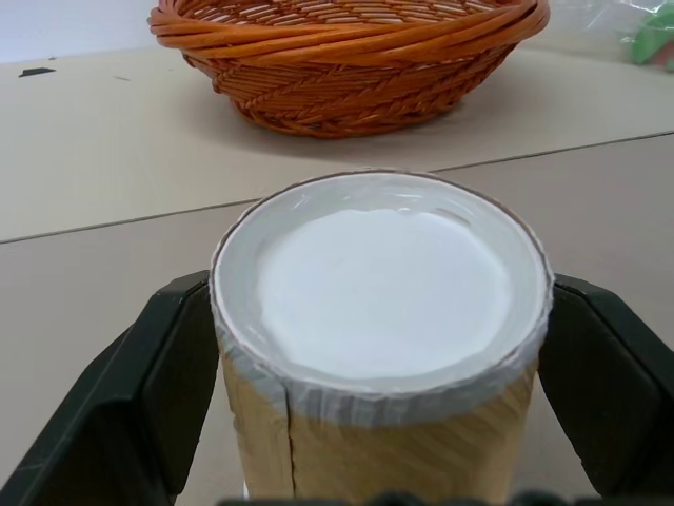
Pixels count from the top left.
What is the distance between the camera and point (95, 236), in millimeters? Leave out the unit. 204
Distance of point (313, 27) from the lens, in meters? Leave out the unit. 0.202
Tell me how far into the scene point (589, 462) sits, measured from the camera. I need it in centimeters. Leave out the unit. 7.2
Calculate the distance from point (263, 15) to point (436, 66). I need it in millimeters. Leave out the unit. 199
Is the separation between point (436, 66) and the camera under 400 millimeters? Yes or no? yes
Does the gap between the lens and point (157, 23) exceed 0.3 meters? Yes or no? no
